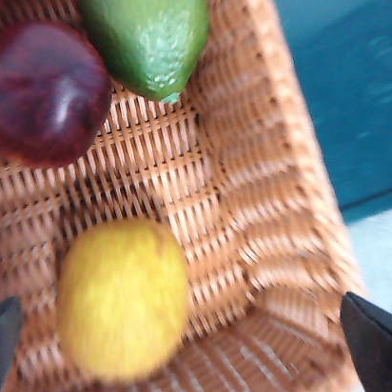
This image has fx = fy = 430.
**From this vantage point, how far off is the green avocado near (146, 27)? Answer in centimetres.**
In camera coordinates, the green avocado near (146, 27) has a depth of 18.2 centimetres.

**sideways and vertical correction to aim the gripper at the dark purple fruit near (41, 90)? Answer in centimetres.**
Pointing the fingers straight at the dark purple fruit near (41, 90) calls for a shift of 5.5 centimetres to the left and 5.3 centimetres up.

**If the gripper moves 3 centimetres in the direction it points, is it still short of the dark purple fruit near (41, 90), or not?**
Yes.

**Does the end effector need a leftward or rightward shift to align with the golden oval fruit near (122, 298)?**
Horizontally, the golden oval fruit near (122, 298) is offset from the gripper to the left.

